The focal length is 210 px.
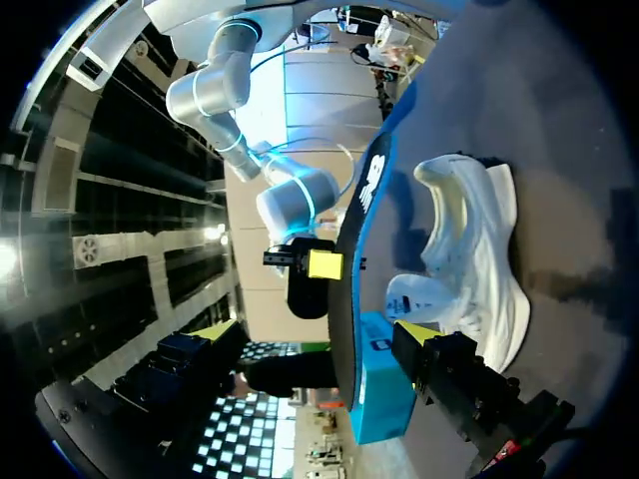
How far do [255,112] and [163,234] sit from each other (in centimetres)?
424.2

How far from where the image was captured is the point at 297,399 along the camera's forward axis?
2885mm

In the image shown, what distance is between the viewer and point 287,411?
15.883 feet

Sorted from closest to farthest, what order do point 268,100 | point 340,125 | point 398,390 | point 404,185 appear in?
1. point 398,390
2. point 404,185
3. point 268,100
4. point 340,125

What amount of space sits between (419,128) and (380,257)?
452mm

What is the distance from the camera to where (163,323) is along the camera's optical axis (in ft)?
12.791

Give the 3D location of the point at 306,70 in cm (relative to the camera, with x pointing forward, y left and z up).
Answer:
(193.3, 14.5, 213.5)

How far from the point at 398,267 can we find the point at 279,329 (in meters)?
2.393

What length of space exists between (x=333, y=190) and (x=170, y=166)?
548.1 cm

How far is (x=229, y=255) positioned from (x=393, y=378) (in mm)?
6859

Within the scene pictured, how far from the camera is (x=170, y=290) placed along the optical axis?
4.347 m

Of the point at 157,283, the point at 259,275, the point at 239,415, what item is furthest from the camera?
the point at 239,415

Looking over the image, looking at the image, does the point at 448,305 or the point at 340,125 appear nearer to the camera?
the point at 448,305

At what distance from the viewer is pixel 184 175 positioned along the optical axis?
183.33 inches

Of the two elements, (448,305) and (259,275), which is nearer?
(448,305)

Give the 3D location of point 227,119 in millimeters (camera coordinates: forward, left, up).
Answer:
(433, 231, 319)

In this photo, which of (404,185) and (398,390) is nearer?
(398,390)

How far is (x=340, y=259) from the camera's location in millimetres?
178

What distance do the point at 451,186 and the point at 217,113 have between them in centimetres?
45.9

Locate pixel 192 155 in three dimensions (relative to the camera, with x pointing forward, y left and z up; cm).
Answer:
(486.1, 358.6, 255.0)

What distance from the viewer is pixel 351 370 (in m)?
0.139

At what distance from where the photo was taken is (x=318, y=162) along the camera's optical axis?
2096 millimetres

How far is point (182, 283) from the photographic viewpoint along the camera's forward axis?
4.837m
